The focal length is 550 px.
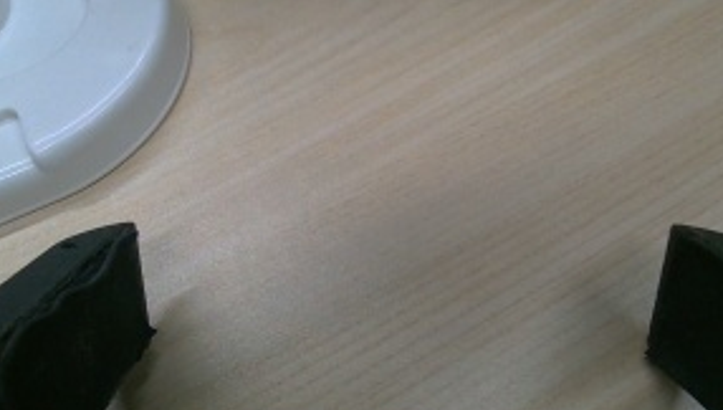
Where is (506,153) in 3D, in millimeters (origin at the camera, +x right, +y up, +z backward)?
(31, 11, -118)

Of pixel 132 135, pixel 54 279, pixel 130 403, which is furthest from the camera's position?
pixel 132 135

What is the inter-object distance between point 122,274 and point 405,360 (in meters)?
0.05

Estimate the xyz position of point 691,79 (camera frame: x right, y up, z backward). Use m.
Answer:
(0.076, 0.029, -0.129)

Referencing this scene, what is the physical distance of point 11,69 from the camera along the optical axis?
0.12 metres

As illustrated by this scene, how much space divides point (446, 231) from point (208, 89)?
62 millimetres

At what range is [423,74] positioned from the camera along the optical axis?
12.8 cm

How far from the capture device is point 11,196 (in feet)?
0.34

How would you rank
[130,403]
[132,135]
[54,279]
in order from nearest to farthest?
[54,279], [130,403], [132,135]

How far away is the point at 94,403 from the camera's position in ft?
0.24

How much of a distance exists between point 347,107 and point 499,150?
0.113ft

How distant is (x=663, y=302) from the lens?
0.08 metres

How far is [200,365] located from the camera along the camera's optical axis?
3.79 inches

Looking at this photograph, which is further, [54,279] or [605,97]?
[605,97]

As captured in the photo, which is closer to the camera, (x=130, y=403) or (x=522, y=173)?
(x=130, y=403)

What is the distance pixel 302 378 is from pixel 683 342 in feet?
0.20

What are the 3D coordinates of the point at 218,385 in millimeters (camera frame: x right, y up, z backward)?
(-25, -32, -95)

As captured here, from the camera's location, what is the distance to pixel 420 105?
0.12 meters

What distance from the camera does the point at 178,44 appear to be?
0.12 metres

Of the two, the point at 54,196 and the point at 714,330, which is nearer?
the point at 714,330

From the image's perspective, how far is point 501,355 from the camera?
98mm

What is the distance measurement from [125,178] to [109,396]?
52mm

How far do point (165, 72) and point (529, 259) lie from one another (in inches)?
3.34
